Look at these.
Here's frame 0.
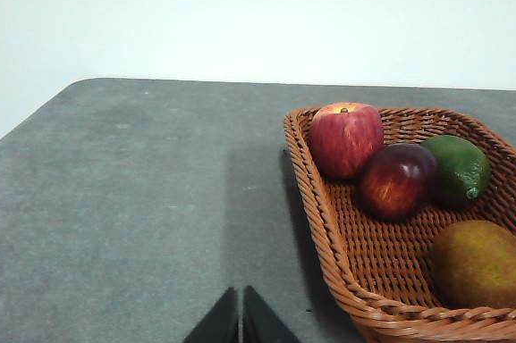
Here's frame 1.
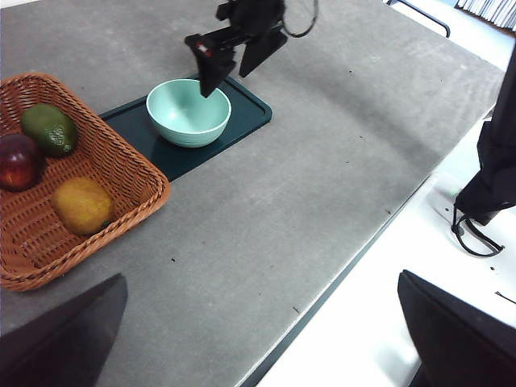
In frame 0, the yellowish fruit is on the right.
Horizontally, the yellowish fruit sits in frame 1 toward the left.
